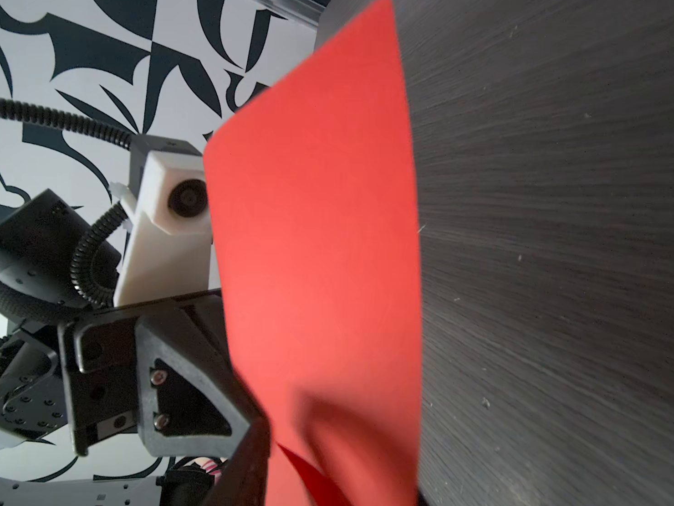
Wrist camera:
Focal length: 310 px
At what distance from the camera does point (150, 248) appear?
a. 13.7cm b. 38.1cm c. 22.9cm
a
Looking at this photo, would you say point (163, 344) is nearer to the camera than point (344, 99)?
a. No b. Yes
a
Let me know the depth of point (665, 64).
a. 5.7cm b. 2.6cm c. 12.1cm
c
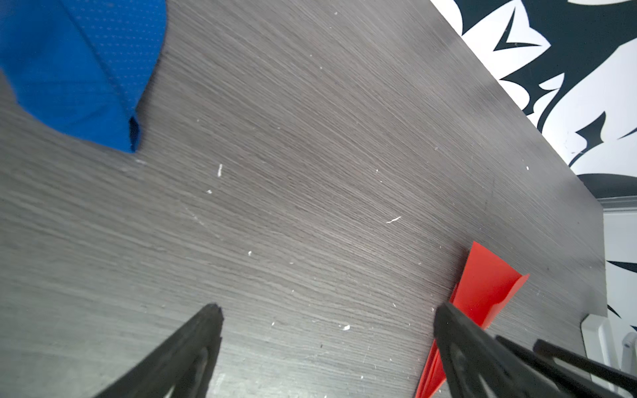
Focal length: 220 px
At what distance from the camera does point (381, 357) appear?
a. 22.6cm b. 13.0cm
a
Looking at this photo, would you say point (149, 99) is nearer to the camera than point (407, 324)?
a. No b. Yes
b
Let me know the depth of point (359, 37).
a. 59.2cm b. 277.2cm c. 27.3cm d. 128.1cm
c
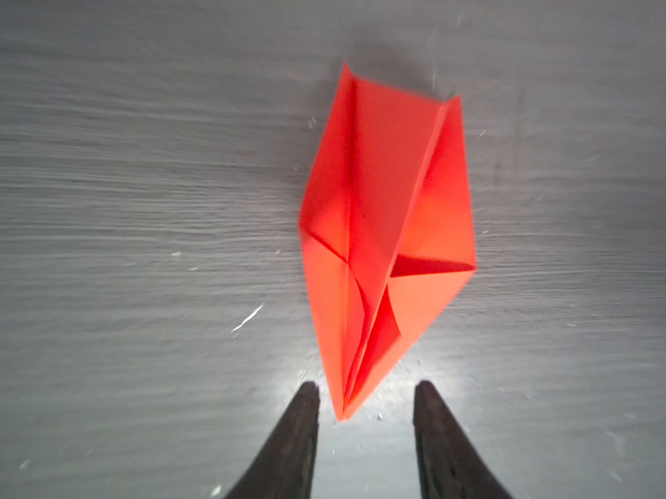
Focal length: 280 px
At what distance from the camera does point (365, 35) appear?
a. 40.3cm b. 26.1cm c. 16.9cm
c
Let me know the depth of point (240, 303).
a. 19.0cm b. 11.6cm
a
